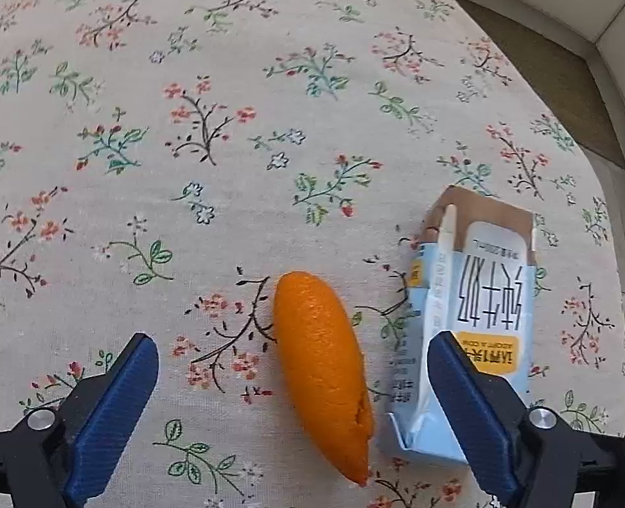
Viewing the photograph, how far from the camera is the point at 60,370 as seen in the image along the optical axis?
13.9cm

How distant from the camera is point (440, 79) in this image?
9.72 inches

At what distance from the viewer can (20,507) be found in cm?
4.1

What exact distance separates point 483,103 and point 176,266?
0.745 feet

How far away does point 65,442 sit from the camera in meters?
0.061

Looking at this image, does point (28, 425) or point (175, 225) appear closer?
point (28, 425)

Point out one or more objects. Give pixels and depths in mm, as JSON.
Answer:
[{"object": "worktop", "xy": [167, 86], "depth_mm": 200}, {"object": "orange peel", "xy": [321, 368], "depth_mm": 135}, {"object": "carton", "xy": [482, 304], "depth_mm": 160}]

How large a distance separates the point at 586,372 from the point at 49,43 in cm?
39.8

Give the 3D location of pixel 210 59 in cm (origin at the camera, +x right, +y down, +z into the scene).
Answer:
(-6.0, -11.6, 21.1)

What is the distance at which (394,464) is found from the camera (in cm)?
15.3

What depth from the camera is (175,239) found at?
0.562 feet

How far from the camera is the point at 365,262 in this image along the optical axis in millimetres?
184

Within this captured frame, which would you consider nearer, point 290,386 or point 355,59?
point 290,386

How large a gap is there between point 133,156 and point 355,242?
0.390 feet

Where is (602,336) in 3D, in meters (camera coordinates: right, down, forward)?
(0.182, 0.054, 0.197)

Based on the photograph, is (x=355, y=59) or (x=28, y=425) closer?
(x=28, y=425)

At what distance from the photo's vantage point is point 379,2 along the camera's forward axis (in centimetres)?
26.6

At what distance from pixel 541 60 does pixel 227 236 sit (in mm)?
947
